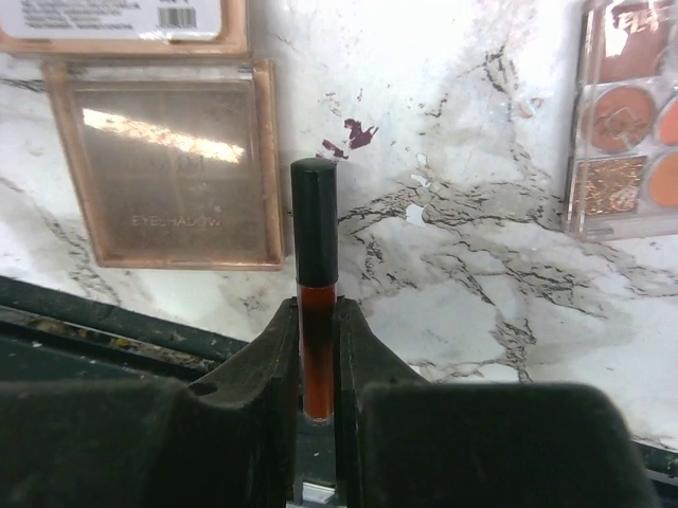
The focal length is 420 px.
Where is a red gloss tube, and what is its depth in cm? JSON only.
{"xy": [314, 175], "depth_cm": 12.0}
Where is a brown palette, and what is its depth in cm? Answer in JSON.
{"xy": [622, 189], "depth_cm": 13.1}
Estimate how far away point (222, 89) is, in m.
0.12
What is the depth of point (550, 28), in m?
0.12
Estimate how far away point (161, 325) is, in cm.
17.4
